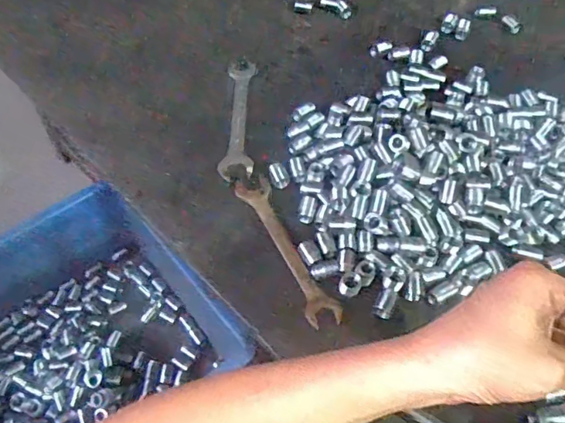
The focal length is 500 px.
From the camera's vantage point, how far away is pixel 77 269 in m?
0.683

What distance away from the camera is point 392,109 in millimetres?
565

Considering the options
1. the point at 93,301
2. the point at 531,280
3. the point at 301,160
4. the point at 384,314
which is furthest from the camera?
the point at 93,301

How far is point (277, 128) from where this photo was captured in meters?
0.575

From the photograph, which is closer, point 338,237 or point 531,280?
point 531,280

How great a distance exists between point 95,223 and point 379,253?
0.404 meters

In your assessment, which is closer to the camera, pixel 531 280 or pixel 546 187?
pixel 531 280

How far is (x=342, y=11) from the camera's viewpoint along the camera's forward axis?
0.714 metres

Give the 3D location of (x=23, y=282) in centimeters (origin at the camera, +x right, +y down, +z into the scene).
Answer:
(-34.4, 9.5, 64.0)

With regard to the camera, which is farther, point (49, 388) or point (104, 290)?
point (104, 290)

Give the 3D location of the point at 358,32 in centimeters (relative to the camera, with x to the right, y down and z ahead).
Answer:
(10.6, -25.3, 70.7)

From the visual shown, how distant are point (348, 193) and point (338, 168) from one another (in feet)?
0.115

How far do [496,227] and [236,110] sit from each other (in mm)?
308

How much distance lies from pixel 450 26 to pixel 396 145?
0.290 meters

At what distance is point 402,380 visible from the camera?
27.8 cm

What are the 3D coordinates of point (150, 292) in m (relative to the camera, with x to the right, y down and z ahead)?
(-0.183, 0.111, 0.675)

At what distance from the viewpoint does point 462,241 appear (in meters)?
0.492

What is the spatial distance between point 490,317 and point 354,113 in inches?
13.42

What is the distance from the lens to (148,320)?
651 mm

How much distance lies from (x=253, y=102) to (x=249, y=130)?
0.049 metres

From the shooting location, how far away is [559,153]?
558 millimetres

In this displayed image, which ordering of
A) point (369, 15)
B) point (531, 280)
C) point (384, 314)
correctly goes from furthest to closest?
point (369, 15) > point (384, 314) > point (531, 280)

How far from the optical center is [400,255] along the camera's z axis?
47.6cm
